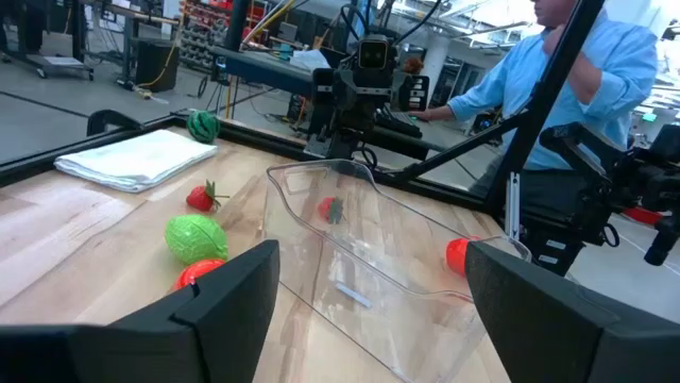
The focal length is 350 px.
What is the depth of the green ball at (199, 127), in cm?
68.9
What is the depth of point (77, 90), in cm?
298.2
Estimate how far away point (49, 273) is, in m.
0.304
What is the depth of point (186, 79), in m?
4.191
